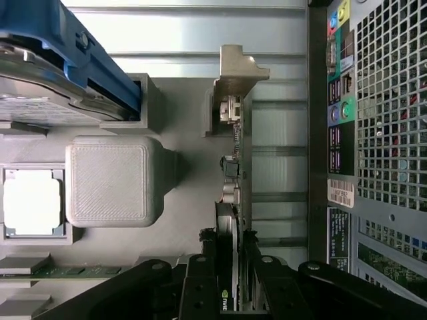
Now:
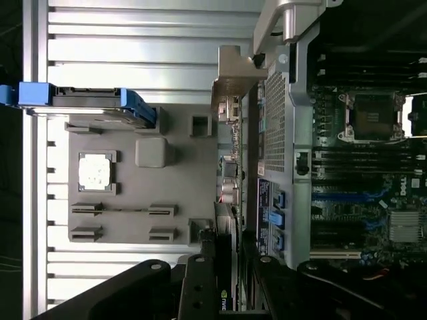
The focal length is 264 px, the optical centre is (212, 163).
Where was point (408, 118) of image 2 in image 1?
out of view
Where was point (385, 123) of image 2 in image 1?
out of view
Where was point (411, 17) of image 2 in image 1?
out of view
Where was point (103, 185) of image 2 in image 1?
[49, 225]
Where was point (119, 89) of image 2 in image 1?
out of view
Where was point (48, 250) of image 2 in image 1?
out of view
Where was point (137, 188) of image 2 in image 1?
[112, 228]
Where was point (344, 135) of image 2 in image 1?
out of view
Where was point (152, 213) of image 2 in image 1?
hidden
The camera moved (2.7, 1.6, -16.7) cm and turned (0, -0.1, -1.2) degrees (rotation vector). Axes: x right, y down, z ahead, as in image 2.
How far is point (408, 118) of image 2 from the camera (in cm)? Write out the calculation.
Same point in image 1: out of view, so can't triangulate
Depth by eye: about 36.9 cm
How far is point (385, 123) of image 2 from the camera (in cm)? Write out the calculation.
Same point in image 1: out of view, so can't triangulate
Depth by eye: about 37.4 cm
